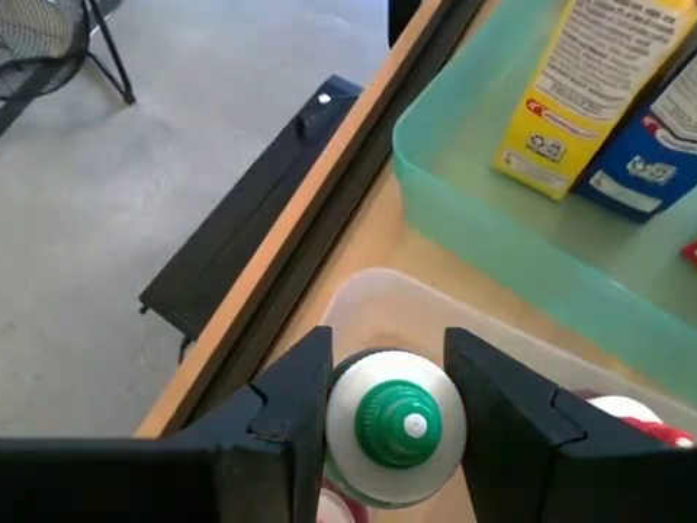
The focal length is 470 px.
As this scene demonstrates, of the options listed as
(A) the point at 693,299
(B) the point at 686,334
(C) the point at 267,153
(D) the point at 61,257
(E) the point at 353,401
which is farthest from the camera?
(D) the point at 61,257

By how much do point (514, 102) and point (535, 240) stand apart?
0.449 ft

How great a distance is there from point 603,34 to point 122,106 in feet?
4.700

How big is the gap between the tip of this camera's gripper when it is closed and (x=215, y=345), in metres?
0.132

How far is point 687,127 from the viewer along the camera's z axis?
18.2cm

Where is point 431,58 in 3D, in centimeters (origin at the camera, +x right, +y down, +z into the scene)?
(5.0, -12.3, 28.6)

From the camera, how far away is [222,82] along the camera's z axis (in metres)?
1.360

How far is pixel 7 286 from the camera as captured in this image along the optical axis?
1.146m

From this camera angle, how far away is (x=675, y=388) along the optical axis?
0.719 feet

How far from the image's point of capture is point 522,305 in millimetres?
239

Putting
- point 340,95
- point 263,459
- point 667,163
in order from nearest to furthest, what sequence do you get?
point 263,459 → point 667,163 → point 340,95

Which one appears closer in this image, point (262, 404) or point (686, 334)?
point (262, 404)

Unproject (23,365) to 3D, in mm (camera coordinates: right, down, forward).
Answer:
(-756, 242, 1071)

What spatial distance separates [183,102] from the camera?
133.6cm

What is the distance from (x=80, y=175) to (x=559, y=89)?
1348 millimetres

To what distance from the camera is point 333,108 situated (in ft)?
2.311

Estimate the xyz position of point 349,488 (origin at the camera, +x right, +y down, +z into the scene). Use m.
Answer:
(0.000, 0.042, 0.087)

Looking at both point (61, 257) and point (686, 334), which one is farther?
point (61, 257)

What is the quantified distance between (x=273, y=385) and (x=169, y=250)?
117.5 centimetres

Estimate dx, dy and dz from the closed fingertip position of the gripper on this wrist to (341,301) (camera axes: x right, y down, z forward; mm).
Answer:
(-11, -5, 69)

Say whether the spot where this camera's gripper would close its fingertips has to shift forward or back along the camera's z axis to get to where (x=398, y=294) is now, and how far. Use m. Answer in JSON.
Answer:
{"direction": "forward", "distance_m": 0.077}

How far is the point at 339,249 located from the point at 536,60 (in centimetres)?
17.6

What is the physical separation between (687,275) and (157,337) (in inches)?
41.66

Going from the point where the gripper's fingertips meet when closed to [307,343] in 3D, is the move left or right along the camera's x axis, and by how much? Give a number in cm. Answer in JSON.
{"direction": "left", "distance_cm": 1.7}

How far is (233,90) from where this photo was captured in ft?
4.420

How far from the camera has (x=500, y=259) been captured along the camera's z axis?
0.712 ft

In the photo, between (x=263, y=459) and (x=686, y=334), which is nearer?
(x=263, y=459)
